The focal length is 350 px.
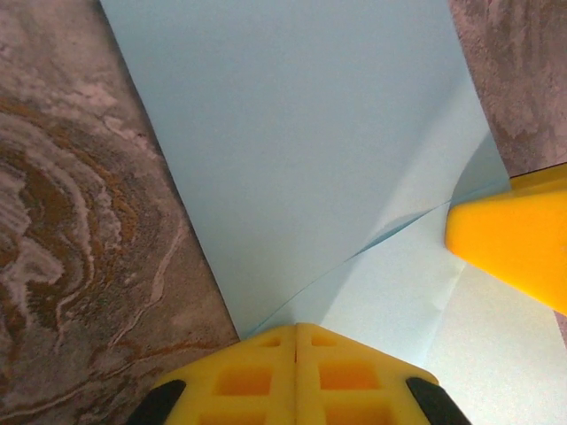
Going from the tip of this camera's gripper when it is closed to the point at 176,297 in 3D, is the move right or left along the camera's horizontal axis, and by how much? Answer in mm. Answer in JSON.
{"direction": "left", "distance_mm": 25}

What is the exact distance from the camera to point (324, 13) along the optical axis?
8.6 cm

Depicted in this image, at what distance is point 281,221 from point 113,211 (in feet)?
0.125

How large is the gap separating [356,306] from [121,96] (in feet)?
0.274

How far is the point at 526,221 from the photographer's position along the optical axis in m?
0.094

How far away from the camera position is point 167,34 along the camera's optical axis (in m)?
0.067

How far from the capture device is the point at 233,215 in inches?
3.14

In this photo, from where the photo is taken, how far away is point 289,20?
0.081 m

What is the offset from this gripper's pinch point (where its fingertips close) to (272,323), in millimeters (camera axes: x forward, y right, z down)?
(-3, -5, -6)

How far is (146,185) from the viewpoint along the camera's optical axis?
0.069 m

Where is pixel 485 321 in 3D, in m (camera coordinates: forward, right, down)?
(0.150, 0.086, 0.047)

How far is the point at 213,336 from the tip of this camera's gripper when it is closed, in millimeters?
23

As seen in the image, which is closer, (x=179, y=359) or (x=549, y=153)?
(x=179, y=359)

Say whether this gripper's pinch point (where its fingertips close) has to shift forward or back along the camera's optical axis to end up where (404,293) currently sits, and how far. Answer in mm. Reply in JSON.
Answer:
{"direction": "forward", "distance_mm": 24}

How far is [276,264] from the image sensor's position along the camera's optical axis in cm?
8.8

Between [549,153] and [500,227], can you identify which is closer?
[500,227]

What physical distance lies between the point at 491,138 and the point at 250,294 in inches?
4.50

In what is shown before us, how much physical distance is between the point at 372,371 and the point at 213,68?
7.0 centimetres

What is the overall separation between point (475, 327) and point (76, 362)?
0.146 metres

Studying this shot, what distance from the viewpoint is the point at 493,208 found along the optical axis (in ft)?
0.338

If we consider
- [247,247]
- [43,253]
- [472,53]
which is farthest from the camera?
[472,53]

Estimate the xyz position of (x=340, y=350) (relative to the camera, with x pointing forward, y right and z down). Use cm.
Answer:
(7.4, 1.1, 2.9)

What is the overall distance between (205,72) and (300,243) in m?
0.047

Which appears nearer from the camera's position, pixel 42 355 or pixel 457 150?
pixel 42 355

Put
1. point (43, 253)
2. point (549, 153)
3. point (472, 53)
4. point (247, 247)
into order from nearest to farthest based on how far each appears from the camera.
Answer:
point (43, 253), point (247, 247), point (472, 53), point (549, 153)

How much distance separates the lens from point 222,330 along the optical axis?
0.082 meters

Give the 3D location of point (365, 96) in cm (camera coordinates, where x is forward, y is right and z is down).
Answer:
(9.7, 2.2, -3.2)
